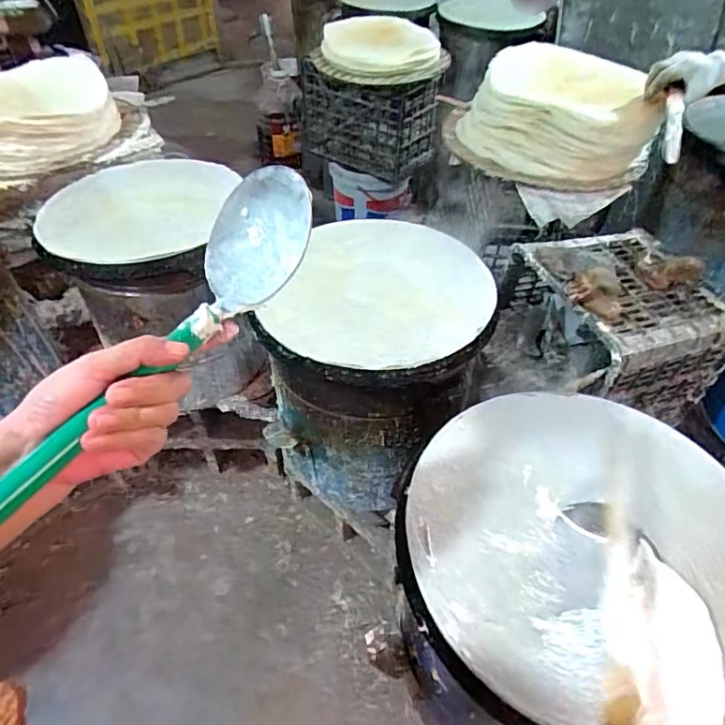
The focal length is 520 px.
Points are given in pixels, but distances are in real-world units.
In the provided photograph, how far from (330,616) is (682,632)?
40.82 inches

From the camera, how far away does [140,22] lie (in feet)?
7.348

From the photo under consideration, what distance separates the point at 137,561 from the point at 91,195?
98.4cm

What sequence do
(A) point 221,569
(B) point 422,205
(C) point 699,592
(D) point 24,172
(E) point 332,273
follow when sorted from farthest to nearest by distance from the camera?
(B) point 422,205, (A) point 221,569, (D) point 24,172, (E) point 332,273, (C) point 699,592

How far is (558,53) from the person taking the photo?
3.141 feet

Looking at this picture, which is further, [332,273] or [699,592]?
[332,273]

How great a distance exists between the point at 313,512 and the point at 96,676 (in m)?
0.649

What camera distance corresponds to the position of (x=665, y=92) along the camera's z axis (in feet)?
3.087

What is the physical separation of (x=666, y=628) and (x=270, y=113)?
8.313 ft

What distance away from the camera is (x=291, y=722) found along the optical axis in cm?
122.4

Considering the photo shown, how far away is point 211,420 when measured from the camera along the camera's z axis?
4.547 feet

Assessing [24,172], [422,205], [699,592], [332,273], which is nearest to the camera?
[699,592]

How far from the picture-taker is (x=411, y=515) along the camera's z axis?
1.903 ft

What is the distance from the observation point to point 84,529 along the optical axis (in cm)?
148.7

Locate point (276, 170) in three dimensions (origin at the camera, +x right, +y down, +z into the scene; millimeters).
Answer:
(-68, -153, 415)

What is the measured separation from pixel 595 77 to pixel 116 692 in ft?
5.574

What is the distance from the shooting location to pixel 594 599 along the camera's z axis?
508 mm

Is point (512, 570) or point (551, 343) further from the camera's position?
point (551, 343)

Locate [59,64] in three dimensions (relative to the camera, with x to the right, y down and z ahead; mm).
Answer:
(-668, -657, 1149)

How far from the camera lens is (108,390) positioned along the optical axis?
33.5 centimetres

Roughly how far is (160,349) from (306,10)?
211.3cm

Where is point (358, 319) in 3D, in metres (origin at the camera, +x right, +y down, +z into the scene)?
(-0.006, -0.065, 0.801)

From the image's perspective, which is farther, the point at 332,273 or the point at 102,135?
the point at 102,135
